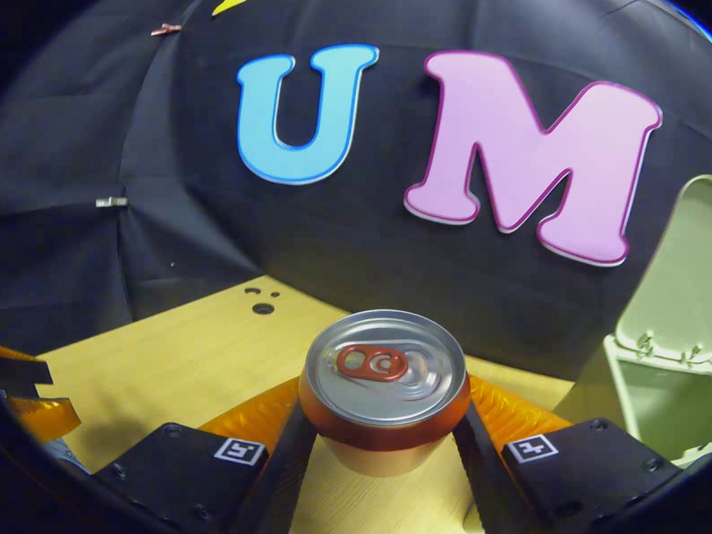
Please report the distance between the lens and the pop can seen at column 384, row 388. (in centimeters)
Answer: Roughly 8.7 centimeters
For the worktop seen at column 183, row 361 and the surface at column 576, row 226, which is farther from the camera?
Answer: The worktop seen at column 183, row 361
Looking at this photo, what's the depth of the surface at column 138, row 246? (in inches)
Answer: Roughly 27.5 inches
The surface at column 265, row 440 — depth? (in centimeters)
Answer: Roughly 8.0 centimeters
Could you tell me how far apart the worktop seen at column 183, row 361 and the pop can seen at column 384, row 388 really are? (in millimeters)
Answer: Roughly 514 millimeters
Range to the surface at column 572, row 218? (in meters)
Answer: Roughly 0.312 meters
